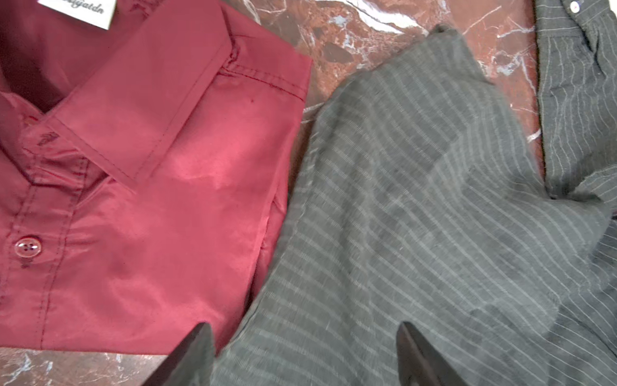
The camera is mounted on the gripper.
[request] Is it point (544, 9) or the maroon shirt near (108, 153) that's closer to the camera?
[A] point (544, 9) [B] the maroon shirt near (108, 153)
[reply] [B]
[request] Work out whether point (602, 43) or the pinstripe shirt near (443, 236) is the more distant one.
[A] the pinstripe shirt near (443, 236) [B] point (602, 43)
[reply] [B]
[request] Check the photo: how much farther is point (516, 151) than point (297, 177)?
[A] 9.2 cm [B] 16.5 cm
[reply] [A]
